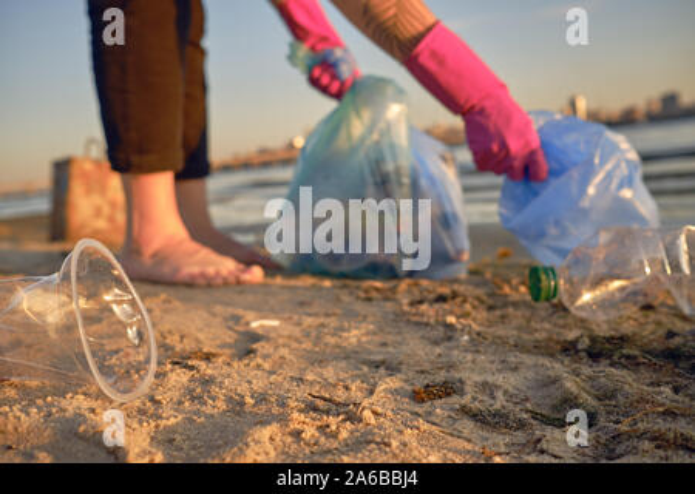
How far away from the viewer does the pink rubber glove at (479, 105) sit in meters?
~1.40 metres

